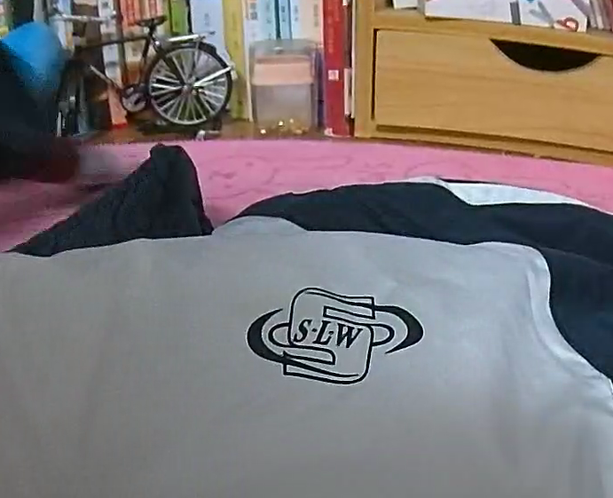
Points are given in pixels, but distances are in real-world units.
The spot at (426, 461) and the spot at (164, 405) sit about 59 mm from each other.
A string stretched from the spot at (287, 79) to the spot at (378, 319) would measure 322 mm.
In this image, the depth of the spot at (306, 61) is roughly 453 mm.
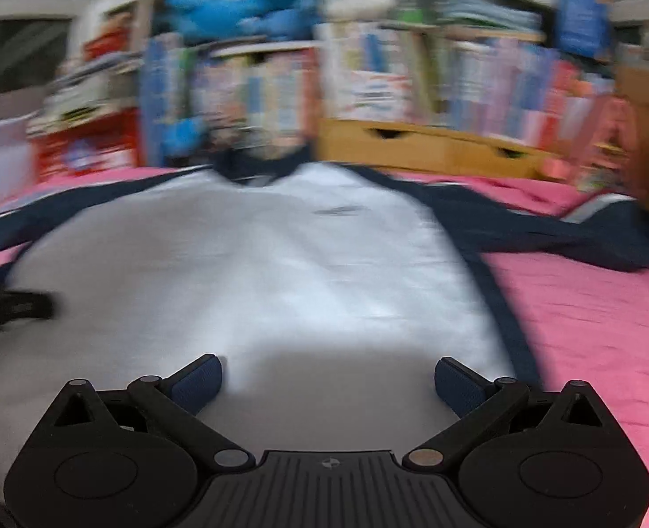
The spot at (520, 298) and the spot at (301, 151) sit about 391 mm from each other.
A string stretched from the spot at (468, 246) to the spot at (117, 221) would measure 335 mm.
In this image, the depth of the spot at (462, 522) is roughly 35 mm.
